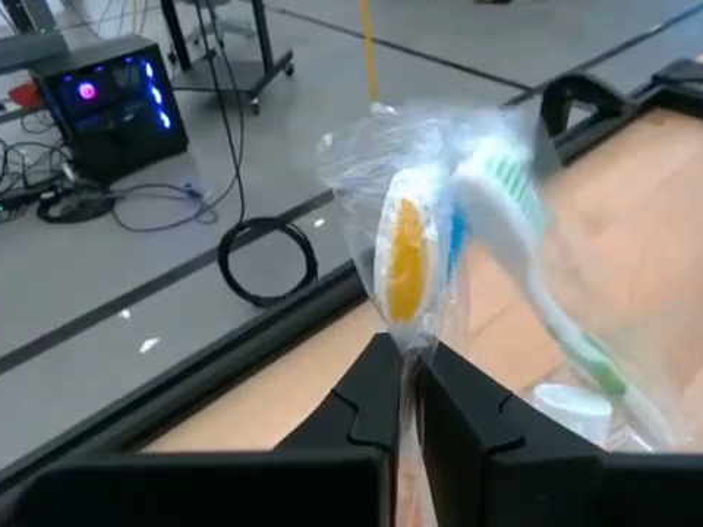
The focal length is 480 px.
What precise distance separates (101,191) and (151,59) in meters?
0.60

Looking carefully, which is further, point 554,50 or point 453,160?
point 554,50

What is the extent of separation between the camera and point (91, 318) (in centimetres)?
148.7

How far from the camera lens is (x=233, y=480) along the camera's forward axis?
3.5 centimetres

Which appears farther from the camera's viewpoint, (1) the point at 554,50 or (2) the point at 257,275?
(1) the point at 554,50

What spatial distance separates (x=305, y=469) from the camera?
0.113 feet

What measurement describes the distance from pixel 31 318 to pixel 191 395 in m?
1.58

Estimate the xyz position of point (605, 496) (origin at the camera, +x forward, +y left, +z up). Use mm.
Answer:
(35, -19, -18)

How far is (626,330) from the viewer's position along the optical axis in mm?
259

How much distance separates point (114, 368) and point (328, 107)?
1705 mm

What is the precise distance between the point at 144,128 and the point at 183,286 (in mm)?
956

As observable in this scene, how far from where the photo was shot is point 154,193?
6.560 feet

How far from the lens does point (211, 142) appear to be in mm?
2298

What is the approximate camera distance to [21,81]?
217.8 cm

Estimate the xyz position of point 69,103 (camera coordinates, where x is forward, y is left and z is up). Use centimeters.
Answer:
(190.1, 112.5, 64.0)

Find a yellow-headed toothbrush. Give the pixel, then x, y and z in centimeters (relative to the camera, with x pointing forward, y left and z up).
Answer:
(403, 264), at (9.8, -1.1, 0.0)

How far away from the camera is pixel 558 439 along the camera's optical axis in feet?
0.20
